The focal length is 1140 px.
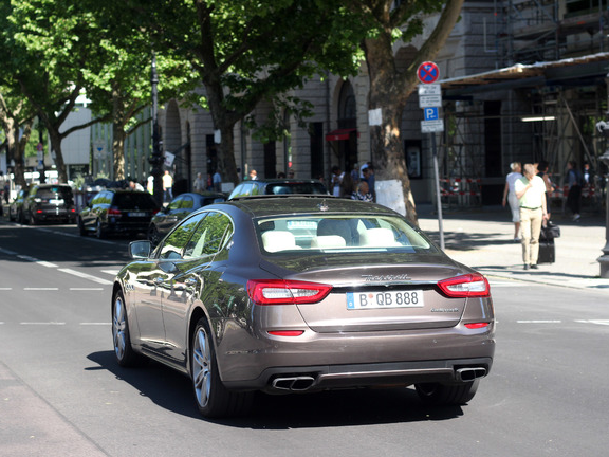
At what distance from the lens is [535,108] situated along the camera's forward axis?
3872 centimetres

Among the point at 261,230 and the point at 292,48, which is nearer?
the point at 261,230

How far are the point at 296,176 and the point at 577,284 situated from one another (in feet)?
122

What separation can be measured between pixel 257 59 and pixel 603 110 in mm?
10086

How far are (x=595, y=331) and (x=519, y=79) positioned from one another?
65.7ft

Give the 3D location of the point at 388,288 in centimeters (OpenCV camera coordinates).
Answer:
(51, 36, 688)

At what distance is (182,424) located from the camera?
7286 mm

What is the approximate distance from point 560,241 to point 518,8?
14775mm

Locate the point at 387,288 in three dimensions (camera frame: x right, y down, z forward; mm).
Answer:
(501, 360, 6881)

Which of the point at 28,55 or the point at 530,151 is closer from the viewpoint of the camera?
the point at 530,151

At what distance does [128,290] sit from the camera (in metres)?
9.44

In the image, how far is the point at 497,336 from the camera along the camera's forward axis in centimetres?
1146

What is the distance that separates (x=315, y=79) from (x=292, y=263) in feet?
150

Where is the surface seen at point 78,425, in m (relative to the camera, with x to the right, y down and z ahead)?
(-1.44, 1.26, 7.29)

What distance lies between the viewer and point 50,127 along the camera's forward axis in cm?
5673

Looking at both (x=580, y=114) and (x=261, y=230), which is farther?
(x=580, y=114)

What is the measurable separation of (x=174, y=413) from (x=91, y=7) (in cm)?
2606

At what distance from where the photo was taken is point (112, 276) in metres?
19.7

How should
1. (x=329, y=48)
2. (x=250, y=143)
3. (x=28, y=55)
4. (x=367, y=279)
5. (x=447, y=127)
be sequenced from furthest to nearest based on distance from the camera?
(x=250, y=143) > (x=28, y=55) > (x=447, y=127) > (x=329, y=48) > (x=367, y=279)

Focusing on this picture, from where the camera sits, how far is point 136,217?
108ft

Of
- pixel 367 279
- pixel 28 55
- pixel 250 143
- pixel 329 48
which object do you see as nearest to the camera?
pixel 367 279

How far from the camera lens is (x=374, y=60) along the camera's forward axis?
23.2 meters

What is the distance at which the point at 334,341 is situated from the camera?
6.75 metres
